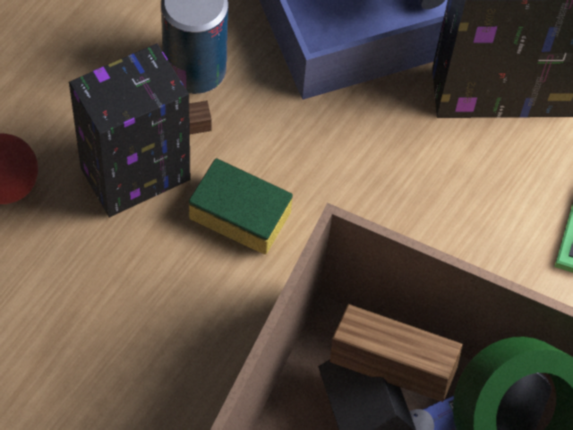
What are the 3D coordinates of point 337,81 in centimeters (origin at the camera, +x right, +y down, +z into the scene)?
(5.2, -13.8, 165.9)

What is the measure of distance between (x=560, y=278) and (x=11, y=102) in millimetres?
586

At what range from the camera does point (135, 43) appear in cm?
168.9

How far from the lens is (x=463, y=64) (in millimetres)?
1573

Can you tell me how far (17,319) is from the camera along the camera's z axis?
5.036 ft

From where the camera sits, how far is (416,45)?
1652mm

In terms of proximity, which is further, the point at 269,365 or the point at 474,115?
the point at 474,115

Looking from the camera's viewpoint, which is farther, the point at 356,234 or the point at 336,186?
the point at 336,186

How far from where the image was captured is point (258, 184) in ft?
5.160

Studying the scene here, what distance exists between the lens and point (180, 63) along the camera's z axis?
161.1cm

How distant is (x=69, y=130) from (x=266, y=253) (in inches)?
9.63

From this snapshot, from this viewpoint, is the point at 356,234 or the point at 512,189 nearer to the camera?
the point at 356,234

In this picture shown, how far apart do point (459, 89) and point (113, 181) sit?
362mm

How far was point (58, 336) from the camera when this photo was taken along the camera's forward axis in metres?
1.529

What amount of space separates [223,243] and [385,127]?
0.704ft

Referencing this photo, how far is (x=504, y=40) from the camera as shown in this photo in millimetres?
1538

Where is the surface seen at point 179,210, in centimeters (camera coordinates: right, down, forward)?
(-10.7, -0.4, 159.8)
